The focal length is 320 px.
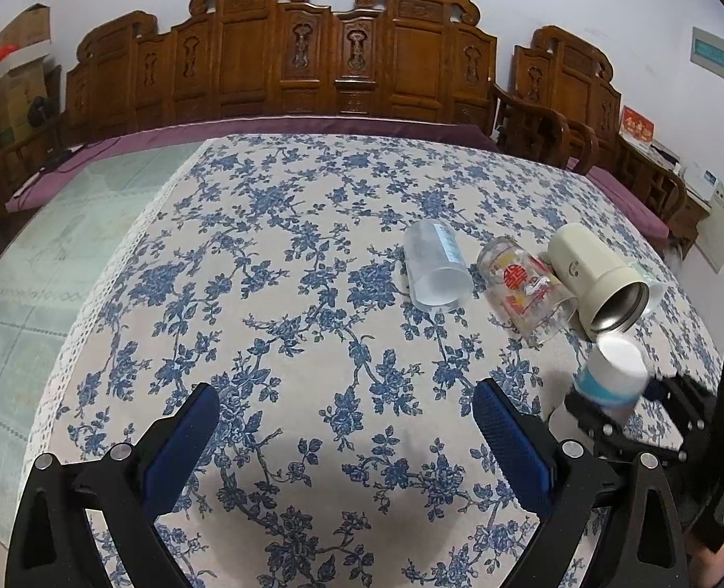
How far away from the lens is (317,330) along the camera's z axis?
27.3cm

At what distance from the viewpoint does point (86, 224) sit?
1.202ft

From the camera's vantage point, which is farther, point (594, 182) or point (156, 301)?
point (594, 182)

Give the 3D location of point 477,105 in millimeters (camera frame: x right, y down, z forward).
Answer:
(506, -810, 1128)

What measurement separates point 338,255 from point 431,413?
0.640 ft

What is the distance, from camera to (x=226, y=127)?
98.4cm

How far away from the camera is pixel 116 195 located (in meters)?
0.43

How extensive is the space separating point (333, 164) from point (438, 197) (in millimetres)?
188

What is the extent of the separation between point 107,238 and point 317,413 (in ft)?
1.28

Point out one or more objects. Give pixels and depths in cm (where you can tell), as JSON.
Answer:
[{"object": "printed glass", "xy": [526, 289]}, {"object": "carved wooden bench", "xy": [295, 57], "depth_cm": 99.5}, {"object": "blue floral tablecloth", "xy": [295, 305], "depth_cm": 28.9}, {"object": "clear plastic cup", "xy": [432, 266]}, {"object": "cream steel tumbler", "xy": [597, 276], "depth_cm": 26.3}]

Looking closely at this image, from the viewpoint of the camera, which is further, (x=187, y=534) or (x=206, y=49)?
(x=206, y=49)

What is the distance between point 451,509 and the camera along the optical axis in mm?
176

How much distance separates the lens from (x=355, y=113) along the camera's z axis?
1142mm

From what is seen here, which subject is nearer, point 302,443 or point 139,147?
point 302,443

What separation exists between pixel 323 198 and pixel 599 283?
0.36 m

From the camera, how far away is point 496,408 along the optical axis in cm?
9.5

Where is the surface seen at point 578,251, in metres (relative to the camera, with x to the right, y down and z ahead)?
(0.250, -0.049, 0.300)

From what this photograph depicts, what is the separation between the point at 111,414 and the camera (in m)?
0.19
